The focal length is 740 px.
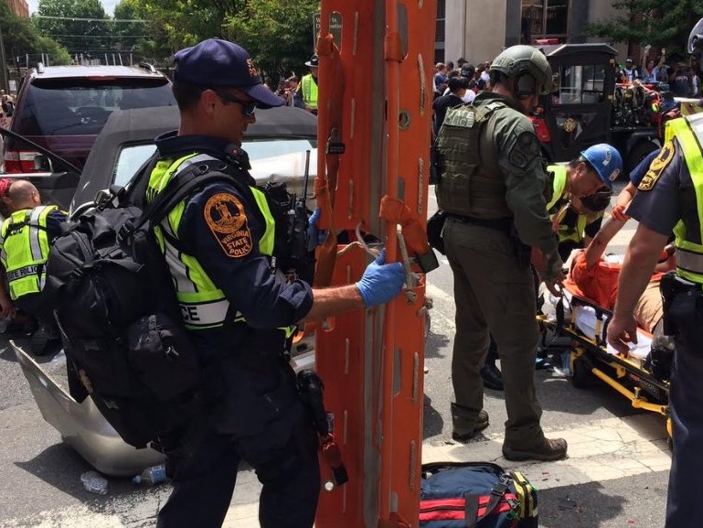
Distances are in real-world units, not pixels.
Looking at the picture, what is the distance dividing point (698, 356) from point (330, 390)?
1227 millimetres

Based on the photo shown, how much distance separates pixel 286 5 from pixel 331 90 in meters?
22.9

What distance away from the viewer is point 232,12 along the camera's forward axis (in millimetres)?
28123

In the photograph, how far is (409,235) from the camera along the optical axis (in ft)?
6.82

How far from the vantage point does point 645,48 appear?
70.5 ft

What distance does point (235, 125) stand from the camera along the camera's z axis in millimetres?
2169

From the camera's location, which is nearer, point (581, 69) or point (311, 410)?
point (311, 410)

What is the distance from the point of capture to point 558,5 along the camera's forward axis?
90.4 feet

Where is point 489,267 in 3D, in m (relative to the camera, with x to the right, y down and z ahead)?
(0.63, 0.02, 3.38)

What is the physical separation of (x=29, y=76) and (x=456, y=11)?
21.4m

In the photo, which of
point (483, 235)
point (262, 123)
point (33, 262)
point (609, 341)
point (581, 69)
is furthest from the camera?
point (581, 69)

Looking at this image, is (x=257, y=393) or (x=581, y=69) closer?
(x=257, y=393)

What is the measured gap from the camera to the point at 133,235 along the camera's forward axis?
2.03 m

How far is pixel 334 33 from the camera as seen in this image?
229cm

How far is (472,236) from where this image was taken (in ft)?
11.2

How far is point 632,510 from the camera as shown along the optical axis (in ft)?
10.3

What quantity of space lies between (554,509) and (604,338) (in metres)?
1.14

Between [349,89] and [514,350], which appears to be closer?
[349,89]

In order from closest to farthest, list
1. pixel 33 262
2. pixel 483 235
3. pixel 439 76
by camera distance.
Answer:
pixel 483 235 < pixel 33 262 < pixel 439 76

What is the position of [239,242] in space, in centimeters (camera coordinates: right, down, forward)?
(-29, -5, 193)

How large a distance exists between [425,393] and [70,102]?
193 inches

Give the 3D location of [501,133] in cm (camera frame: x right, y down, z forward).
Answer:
(65, -56, 318)

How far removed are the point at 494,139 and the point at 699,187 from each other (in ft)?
3.64
